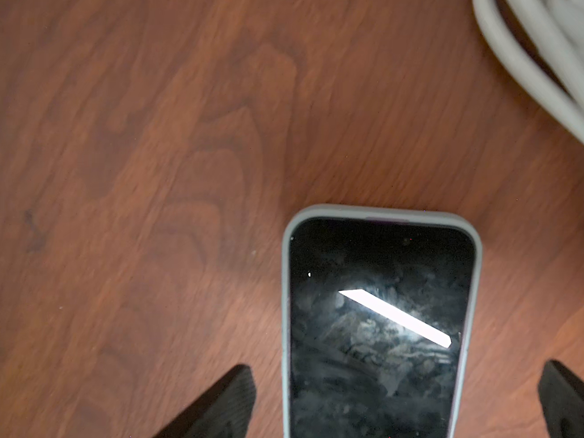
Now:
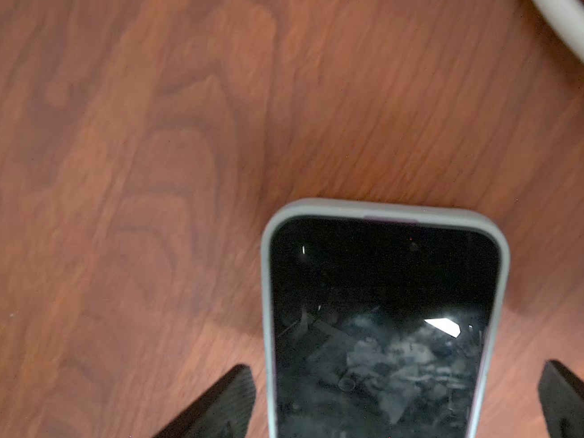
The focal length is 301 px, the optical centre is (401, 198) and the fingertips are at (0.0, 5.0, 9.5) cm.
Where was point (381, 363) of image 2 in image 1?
[379, 342]
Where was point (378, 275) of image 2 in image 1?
[377, 266]
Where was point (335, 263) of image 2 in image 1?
[342, 256]
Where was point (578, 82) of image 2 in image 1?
[531, 112]
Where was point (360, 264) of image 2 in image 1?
[362, 257]
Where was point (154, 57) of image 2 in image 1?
[199, 92]
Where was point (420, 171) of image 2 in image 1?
[410, 181]
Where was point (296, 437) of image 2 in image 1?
[306, 411]
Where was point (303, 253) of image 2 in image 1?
[316, 249]
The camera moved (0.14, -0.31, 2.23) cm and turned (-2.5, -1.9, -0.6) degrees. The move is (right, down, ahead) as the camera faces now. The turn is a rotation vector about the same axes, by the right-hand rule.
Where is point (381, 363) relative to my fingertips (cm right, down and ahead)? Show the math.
Match in image 1: (379, 342)
Lens distortion: small
Corrected for the turn = (379, 342) rotated by (2.5, 1.9, 0.6) degrees = (388, 326)
Shift in y = 326 − 363 = -37 px
Pixels from centre = 326 − 198 = 128 px
Depth = (focal length × move down − pixels from centre × move ahead) / shift = (301 × (-0.31) − 128 × 2.23) / (-37) = (-93.31 − 285.44) / (-37) = -378.75 / (-37) = 10.2 cm
Right of the camera ≈ -0.7 cm
Down from the camera ≈ 5.3 cm
From the fingertips = (right, down, depth) − fingertips = (-0.7, 5.3, 10.2) − (0.0, 5.0, 9.5) = (-0.7, 0.3, 0.7) cm
Between the fingers? maybe
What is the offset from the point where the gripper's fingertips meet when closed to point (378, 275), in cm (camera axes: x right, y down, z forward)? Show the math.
Match in image 1: (377, 266)
Lens distortion: small
Corrected for the turn = (377, 266) rotated by (2.5, 1.9, 0.6) degrees = (387, 252)
Shift in y = 252 − 275 = -23 px
Pixels from centre = 252 − 198 = 54 px
Depth = (focal length × move down − pixels from centre × move ahead) / shift = (301 × (-0.31) − 54 × 2.23) / (-23) = (-93.31 − 120.42) / (-23) = -213.73 / (-23) = 9.3 cm
Right of the camera ≈ -0.7 cm
Down from the camera ≈ 2.2 cm
From the fingertips = (right, down, depth) − fingertips = (-0.7, 2.2, 9.3) − (0.0, 5.0, 9.5) = (-0.7, -2.8, -0.2) cm
Between the fingers? no
